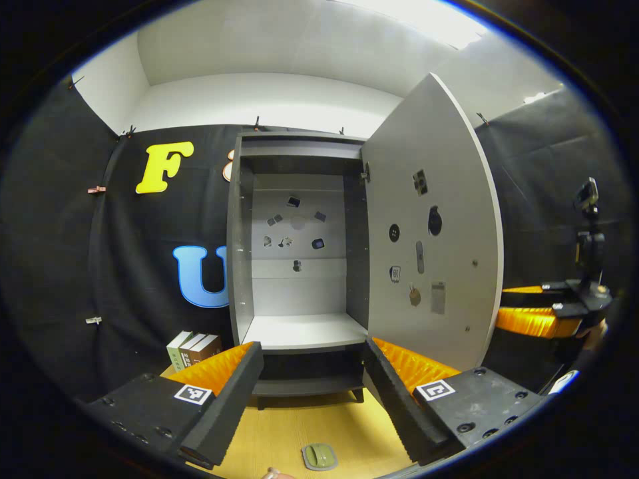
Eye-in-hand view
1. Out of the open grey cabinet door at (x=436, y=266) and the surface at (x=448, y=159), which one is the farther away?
open grey cabinet door at (x=436, y=266)
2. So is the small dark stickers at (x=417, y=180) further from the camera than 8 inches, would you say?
yep
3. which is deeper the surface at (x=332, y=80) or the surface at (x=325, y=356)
surface at (x=332, y=80)
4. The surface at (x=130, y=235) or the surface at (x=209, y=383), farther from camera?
surface at (x=130, y=235)
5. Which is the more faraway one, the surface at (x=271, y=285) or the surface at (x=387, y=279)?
surface at (x=271, y=285)
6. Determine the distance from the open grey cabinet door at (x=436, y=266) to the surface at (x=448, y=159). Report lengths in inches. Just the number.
7.0
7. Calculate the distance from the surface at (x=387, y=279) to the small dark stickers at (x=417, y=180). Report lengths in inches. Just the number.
9.6
